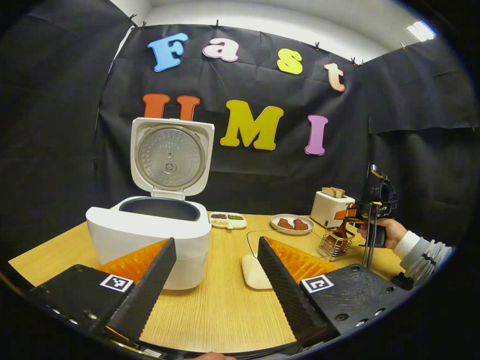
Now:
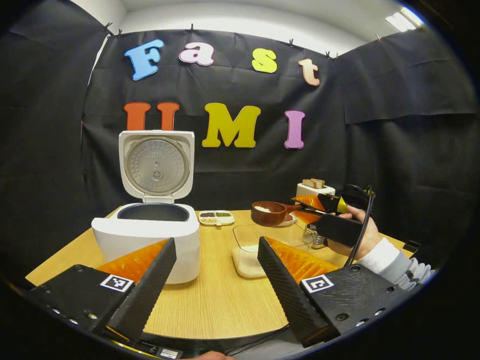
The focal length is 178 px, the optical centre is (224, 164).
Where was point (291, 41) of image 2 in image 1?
[317, 44]
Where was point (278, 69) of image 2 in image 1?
[303, 71]
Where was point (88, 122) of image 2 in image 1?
[104, 110]
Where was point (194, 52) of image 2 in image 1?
[219, 48]
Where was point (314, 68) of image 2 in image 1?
[340, 73]
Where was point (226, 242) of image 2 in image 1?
[236, 248]
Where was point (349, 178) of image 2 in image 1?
[368, 190]
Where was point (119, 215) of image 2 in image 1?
[122, 207]
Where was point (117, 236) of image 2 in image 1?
[113, 231]
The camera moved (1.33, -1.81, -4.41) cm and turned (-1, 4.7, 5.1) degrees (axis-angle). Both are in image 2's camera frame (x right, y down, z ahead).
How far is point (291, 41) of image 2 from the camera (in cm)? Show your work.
In image 1: (317, 44)
Lens distortion: too large to triangulate
Estimated depth: about 94.5 cm
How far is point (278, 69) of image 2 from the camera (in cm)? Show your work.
In image 1: (303, 71)
Lens distortion: too large to triangulate
Estimated depth: about 96.4 cm
